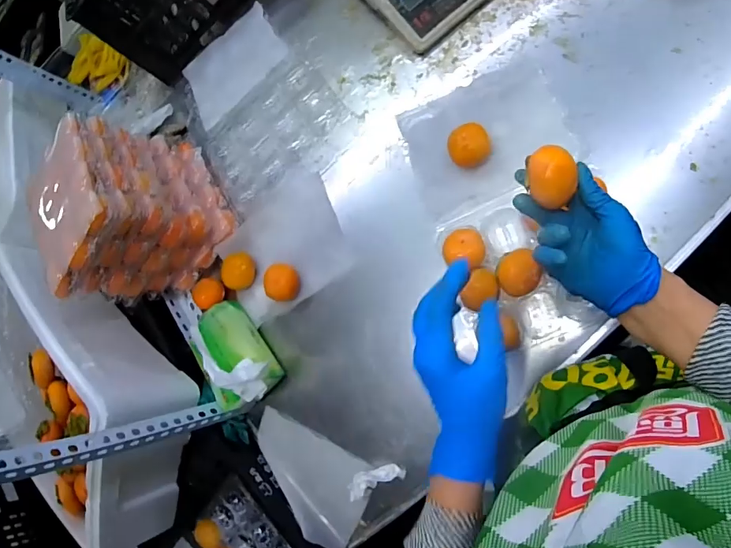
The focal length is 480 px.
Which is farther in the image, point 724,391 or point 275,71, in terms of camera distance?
point 275,71

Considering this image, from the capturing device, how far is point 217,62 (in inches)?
32.39

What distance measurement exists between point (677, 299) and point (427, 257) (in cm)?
33.7

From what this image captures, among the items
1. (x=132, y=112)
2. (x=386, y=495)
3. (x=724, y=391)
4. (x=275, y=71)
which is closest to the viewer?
(x=724, y=391)

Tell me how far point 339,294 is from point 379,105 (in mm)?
273

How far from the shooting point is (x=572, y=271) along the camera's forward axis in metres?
0.39

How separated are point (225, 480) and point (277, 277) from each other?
31.7 cm

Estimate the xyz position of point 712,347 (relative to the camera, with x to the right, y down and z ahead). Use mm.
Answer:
(261, 64, 300)

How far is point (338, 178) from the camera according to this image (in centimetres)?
68.8

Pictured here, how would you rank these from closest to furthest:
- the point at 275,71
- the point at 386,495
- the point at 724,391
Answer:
1. the point at 724,391
2. the point at 386,495
3. the point at 275,71

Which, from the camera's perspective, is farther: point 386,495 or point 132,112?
point 132,112

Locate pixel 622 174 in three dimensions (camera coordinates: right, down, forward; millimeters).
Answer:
(310, -122, 521)

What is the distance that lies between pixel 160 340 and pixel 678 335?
0.72 metres

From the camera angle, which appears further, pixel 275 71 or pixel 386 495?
pixel 275 71

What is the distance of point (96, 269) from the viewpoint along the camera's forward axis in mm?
586

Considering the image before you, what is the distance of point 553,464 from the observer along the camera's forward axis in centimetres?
30.6

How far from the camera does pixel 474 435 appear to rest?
0.36m

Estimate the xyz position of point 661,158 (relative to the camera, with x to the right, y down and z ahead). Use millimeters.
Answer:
(362, -144, 506)

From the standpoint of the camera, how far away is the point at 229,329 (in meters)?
0.67

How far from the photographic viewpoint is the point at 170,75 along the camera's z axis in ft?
2.76

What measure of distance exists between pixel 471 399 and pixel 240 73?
0.69 m

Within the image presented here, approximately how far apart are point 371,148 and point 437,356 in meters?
0.39

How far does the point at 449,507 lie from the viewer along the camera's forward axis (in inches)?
14.06
